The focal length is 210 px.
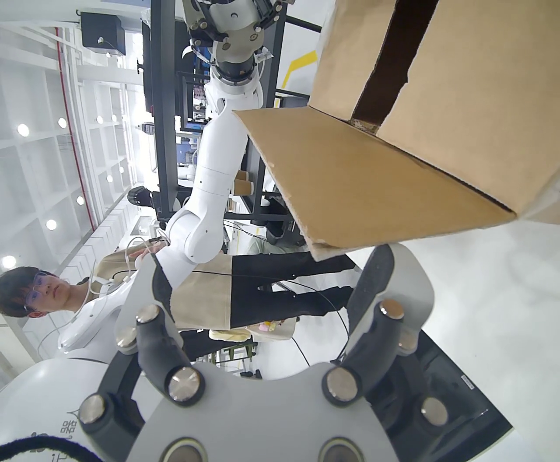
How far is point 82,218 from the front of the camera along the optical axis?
4.406 meters

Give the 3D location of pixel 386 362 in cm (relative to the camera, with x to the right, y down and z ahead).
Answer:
(3.7, 4.2, 6.6)

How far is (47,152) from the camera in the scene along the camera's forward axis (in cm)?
340.7

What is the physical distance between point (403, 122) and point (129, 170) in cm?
615.3

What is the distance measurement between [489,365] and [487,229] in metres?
0.164

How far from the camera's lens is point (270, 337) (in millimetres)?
1294

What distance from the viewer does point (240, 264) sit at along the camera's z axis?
108.2 cm

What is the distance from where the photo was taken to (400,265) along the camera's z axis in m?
0.085

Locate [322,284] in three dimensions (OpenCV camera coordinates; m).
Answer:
(0.353, 0.380, 1.472)

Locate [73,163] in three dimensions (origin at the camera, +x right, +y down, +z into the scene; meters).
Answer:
(-3.963, -1.355, 4.073)

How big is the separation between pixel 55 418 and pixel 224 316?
794 millimetres

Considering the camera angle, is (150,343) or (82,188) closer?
(150,343)

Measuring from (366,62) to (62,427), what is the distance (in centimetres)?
50.0

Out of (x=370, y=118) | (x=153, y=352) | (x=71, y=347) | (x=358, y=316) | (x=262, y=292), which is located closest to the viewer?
(x=153, y=352)

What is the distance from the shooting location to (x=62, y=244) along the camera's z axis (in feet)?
12.557

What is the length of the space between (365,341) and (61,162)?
5.501 meters

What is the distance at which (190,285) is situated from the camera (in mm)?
962

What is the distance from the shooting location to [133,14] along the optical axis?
2.287m

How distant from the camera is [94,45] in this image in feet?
7.869

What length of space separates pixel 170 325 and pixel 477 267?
34.1cm

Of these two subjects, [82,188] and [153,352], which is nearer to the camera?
[153,352]

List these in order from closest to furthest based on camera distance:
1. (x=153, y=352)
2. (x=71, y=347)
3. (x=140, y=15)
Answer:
(x=153, y=352) < (x=71, y=347) < (x=140, y=15)

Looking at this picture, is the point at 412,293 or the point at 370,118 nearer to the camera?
the point at 412,293
